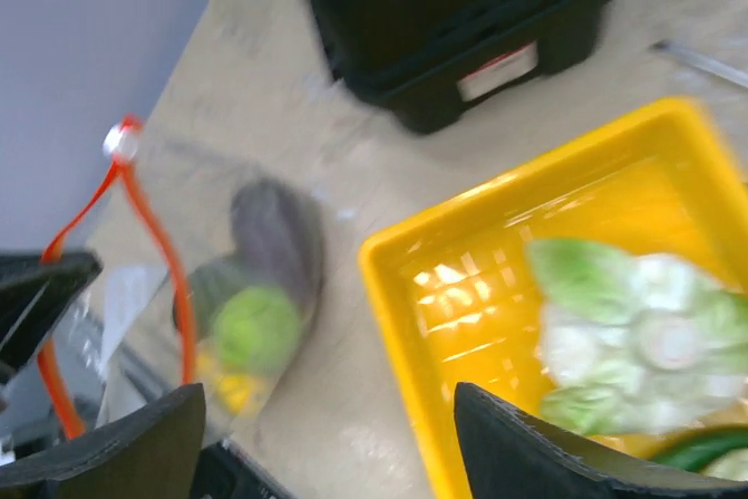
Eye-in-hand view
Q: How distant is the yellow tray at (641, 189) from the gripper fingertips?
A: 12.9 inches.
